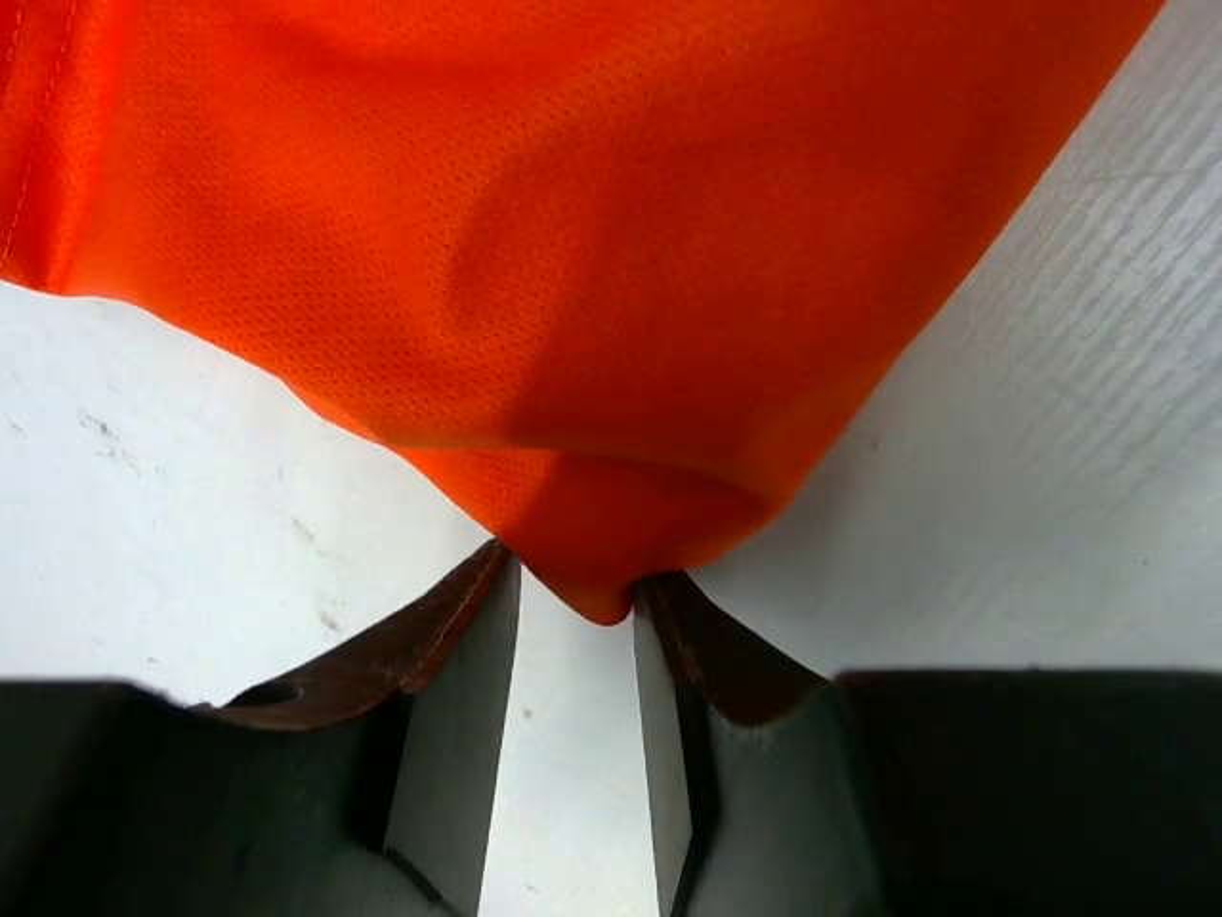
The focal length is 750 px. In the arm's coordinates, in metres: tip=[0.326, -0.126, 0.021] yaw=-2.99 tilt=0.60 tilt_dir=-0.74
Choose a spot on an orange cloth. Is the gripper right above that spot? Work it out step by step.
Orange cloth: pixel (596, 256)
Going straight down, the gripper lands at: (575, 555)
Error right in the image ≈ 0.013 m
Error up in the image ≈ 0.061 m
Image right, in the arm's axes = (cos(yaw), sin(yaw)) = (cos(-2.99), sin(-2.99)) = (-0.989, -0.151)
Image up, in the arm's axes = (-sin(yaw), cos(yaw)) = (0.151, -0.989)
Move = error right × image right + error up × image up = 0.013 × (-0.989, -0.151) + 0.061 × (0.151, -0.989) = (-0.004, -0.062) m
New position = tip + move = (0.326, -0.126) + (-0.004, -0.062) = (0.322, -0.188) m
Distance to move = √((-0.004)² + (-0.062)²) = 0.062 m
Lined up (within 0.02 m)? 0.062 ≥ 0.02, so no
